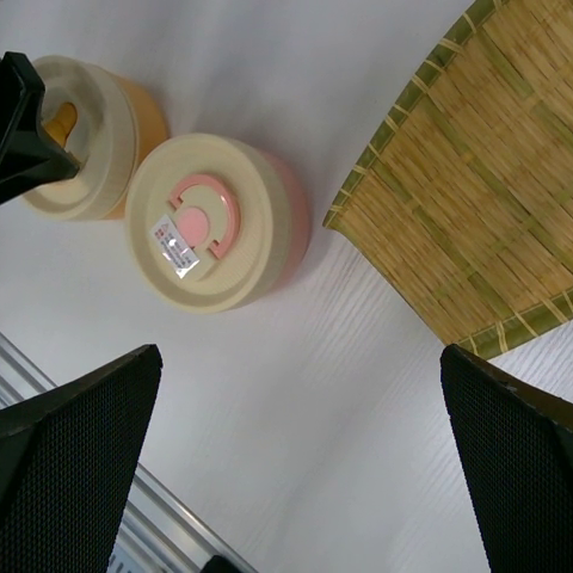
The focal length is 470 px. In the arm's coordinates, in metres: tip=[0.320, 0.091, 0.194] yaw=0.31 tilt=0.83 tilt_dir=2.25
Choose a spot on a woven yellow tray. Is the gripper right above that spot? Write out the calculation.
Woven yellow tray: pixel (525, 167)
Going straight down, the gripper lands at: (399, 293)
Error right in the image ≈ 0.074 m
Error up in the image ≈ 0.080 m
Image right, in the arm's axes = (cos(yaw), sin(yaw)) = (cos(0.31), sin(0.31)) = (0.952, 0.305)
Image up, in the arm's axes = (-sin(yaw), cos(yaw)) = (-0.305, 0.952)
Move = error right × image right + error up × image up = 0.074 × (0.952, 0.305) + 0.080 × (-0.305, 0.952) = (0.046, 0.099) m
Target = tip + move = (0.320, 0.091) + (0.046, 0.099) = (0.366, 0.190) m
Distance to move = √(0.046² + 0.099²) = 0.109 m
Lined up (within 0.02 m)? 0.109 ≥ 0.02, so no
